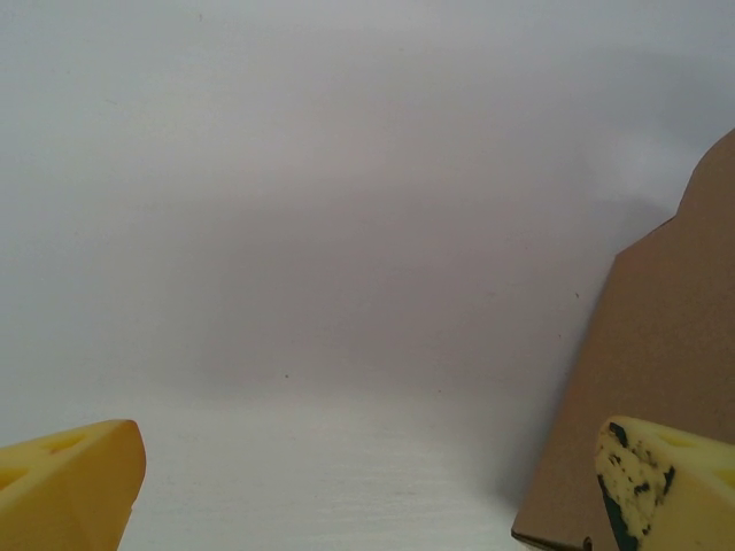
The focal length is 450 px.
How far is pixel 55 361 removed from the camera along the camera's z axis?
0.572ft

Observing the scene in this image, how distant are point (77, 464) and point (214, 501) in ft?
0.365

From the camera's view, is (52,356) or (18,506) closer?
(18,506)

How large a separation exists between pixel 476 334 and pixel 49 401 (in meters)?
0.176

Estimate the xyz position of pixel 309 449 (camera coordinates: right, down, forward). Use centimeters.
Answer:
(-2.2, 7.0, 18.0)

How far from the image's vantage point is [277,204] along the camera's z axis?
20.7cm

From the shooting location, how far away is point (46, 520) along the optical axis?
0.217 feet

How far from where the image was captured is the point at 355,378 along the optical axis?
0.191 metres

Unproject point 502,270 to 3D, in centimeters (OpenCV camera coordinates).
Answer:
(6.7, -0.3, 21.6)

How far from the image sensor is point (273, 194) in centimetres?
20.8

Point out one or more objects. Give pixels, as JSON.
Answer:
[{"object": "cardboard panel", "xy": [678, 380]}]

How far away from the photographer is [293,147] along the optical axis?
0.216 m

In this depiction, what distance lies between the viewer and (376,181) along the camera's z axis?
0.716 feet

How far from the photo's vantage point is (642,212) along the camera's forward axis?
0.239 m

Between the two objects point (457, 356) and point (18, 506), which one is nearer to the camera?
point (18, 506)

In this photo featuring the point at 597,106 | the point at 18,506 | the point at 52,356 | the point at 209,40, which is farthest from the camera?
the point at 597,106

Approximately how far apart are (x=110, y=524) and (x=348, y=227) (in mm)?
149

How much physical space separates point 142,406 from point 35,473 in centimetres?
11.5
